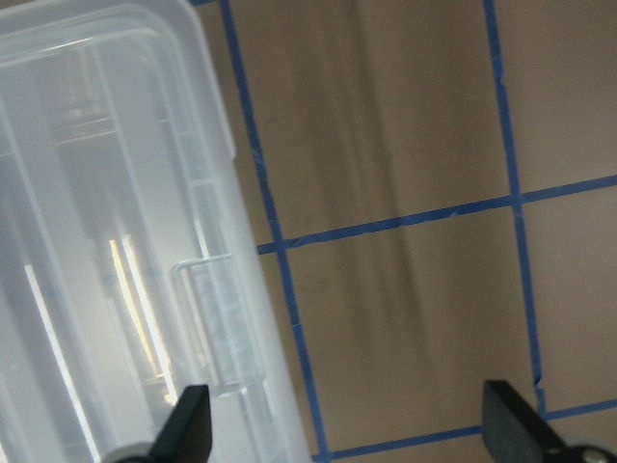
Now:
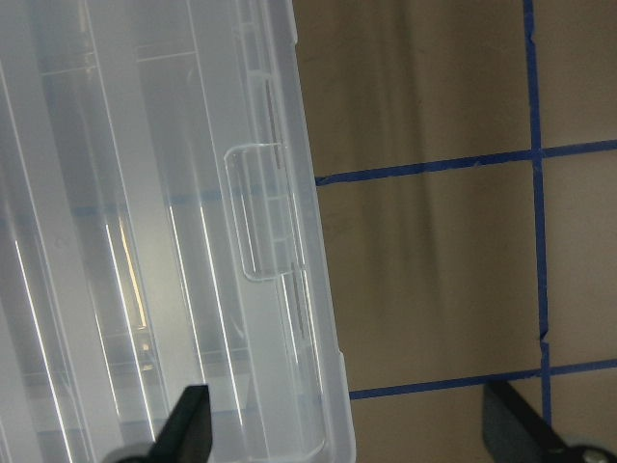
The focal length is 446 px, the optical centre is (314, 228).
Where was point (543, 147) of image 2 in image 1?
[522, 192]
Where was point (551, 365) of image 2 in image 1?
[549, 410]
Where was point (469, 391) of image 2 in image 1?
[465, 441]
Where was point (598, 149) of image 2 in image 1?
[580, 190]
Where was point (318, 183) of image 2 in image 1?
[291, 246]
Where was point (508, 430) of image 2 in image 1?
on the gripper
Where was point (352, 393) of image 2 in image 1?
[344, 452]
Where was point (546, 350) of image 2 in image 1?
[541, 396]
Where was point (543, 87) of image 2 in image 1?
[517, 130]
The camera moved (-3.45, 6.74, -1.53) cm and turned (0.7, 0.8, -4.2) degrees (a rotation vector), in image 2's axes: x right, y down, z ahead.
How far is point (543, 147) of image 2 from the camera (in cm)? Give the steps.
Same point in image 1: (522, 192)
Lens distortion: small
With the camera's turn undone = (522, 192) rotated by (-0.7, -0.8, 4.2) degrees = (516, 213)
Disparity in y = 213 - 147 = 66 px
Pixels from centre = 213 - 228 = -15 px
Depth = (focal length * move down - pixels from centre * move ahead) / disparity = (446 * 6.74 - (-15) * (-1.53)) / 66 = (3006.04 - 22.95) / 66 = 2983.09 / 66 = 45.2 cm
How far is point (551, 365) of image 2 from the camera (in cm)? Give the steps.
Same point in image 1: (549, 410)
Lens distortion: small
With the camera's turn undone = (549, 410) rotated by (-0.7, -0.8, 4.2) degrees = (528, 432)
Disparity in y = 432 - 365 = 67 px
Pixels from centre = 432 - 228 = 204 px
Depth = (focal length * move down - pixels from centre * move ahead) / disparity = (446 * 6.74 - 204 * (-1.53)) / 67 = (3006.04 - (-312.12)) / 67 = 3318.16 / 67 = 49.5 cm
